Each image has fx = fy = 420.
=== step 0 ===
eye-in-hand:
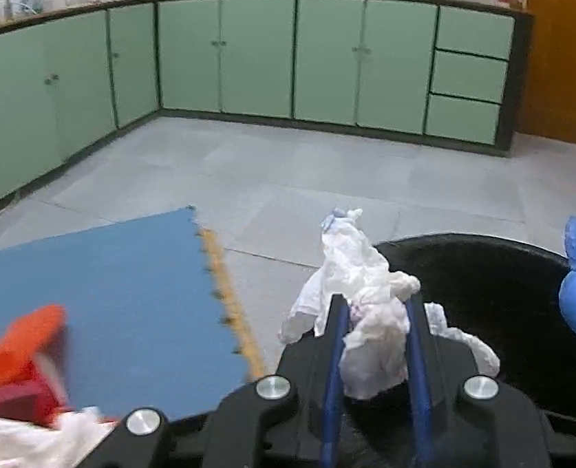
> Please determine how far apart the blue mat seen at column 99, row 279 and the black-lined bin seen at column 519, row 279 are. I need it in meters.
My estimate is 0.45 m.
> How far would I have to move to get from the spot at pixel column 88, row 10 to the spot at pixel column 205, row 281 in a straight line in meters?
Best guess: 2.07 m.
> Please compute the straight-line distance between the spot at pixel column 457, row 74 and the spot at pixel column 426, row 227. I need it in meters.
0.93 m or so.
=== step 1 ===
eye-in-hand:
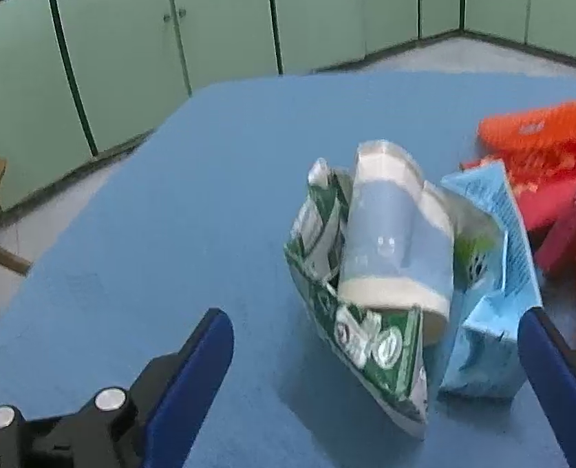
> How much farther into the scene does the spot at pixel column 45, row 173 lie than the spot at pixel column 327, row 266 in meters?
I'd say 1.23 m.
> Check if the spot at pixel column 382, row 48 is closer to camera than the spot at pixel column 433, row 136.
no
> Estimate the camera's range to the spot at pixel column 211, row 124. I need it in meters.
It's 0.43 m away.
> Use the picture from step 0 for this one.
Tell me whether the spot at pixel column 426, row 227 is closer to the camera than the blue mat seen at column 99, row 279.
no
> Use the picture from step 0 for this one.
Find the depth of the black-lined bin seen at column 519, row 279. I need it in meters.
About 0.41 m.
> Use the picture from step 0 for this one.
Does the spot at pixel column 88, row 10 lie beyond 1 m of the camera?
yes
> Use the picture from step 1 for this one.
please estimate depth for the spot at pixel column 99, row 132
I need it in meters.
I'd say 1.48 m.
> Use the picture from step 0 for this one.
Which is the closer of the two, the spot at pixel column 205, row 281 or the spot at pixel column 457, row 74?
The spot at pixel column 205, row 281 is the nearer one.
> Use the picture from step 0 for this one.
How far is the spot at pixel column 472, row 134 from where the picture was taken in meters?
That's 1.99 m.
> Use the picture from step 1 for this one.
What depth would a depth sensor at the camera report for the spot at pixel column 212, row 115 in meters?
It's about 0.45 m away.
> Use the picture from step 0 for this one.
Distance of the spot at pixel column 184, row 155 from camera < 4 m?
yes
